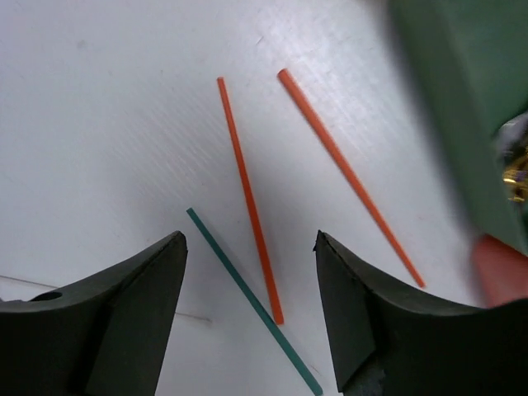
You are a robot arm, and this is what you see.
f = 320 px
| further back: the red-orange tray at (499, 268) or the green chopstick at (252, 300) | the green chopstick |
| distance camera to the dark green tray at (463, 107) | 17.4 cm |
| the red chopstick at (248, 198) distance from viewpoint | 23.7 cm |
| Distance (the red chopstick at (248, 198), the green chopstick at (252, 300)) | 8.2 cm |
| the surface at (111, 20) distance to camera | 21.3 cm |
